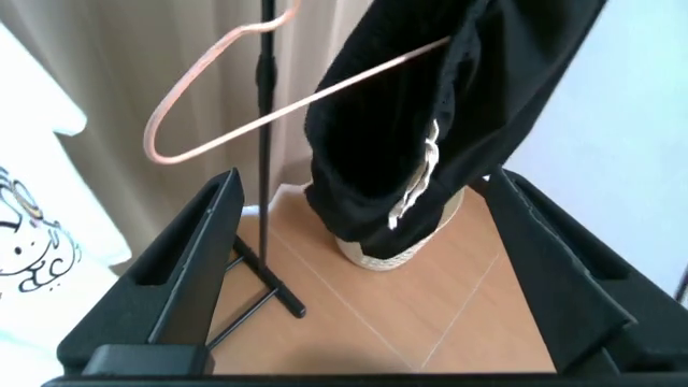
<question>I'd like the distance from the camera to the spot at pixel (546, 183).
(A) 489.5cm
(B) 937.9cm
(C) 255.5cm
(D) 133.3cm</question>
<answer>D</answer>
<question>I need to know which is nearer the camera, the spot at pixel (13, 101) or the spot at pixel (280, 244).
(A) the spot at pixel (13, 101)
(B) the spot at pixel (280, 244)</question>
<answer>A</answer>
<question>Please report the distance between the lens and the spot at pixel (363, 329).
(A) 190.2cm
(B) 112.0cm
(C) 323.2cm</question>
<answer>B</answer>
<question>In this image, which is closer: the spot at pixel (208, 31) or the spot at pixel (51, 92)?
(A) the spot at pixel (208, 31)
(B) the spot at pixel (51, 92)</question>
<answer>B</answer>
